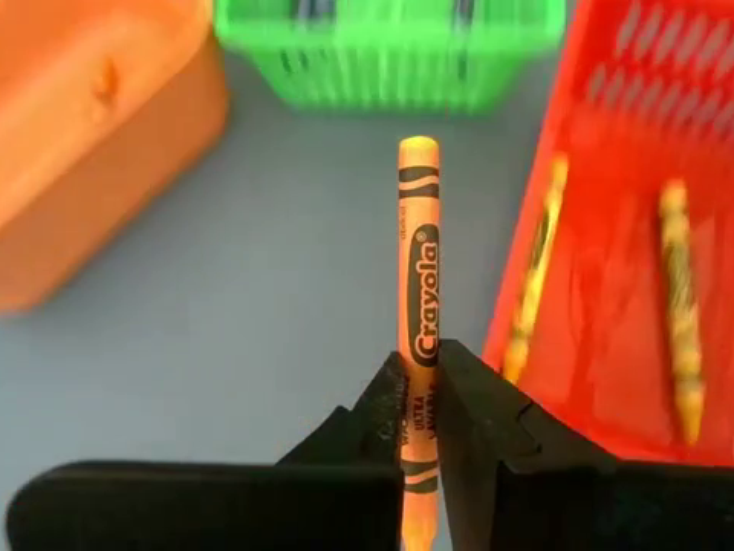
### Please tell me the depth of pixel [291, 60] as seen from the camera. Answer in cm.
Maybe 17.1 cm.

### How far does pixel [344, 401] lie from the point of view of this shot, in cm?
Maybe 18.2 cm.

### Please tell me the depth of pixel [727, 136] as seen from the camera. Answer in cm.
The depth is 19.8 cm.

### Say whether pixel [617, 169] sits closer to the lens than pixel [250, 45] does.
No

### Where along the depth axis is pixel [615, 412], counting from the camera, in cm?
It's about 17.6 cm away.

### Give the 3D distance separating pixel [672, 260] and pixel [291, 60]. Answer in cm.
roughly 15.6 cm

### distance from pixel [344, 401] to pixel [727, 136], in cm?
About 18.2 cm.

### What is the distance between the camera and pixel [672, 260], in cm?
Close to 18.6 cm.

